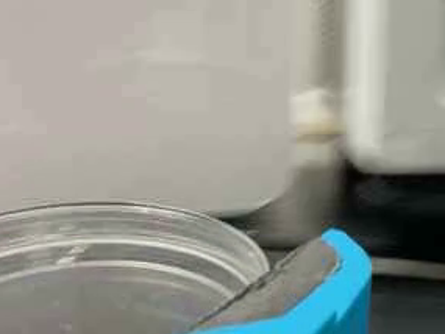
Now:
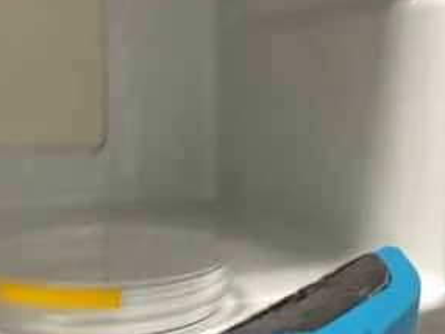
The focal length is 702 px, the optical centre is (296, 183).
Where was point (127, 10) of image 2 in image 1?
out of view
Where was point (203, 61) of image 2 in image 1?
out of view
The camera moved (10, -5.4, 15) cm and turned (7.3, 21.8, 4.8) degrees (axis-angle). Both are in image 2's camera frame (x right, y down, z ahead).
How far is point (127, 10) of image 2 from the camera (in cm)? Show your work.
Same point in image 1: out of view, so can't triangulate
Depth by eye ≈ 45.7 cm
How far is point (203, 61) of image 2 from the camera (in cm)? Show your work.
Same point in image 1: out of view, so can't triangulate
Depth by eye ≈ 48.2 cm
